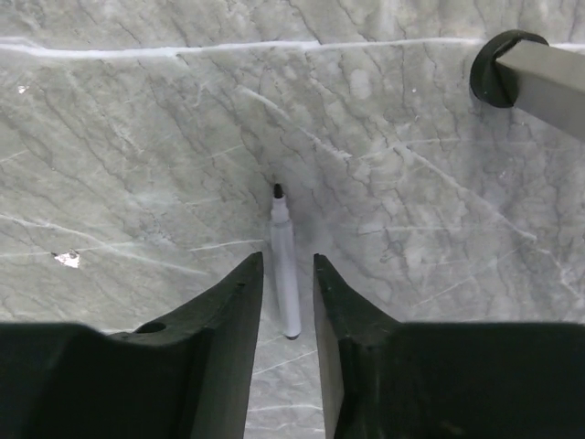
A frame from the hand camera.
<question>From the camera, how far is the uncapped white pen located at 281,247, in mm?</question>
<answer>approximately 152 mm</answer>
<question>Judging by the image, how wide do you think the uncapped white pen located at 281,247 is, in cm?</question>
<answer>approximately 1.0 cm</answer>
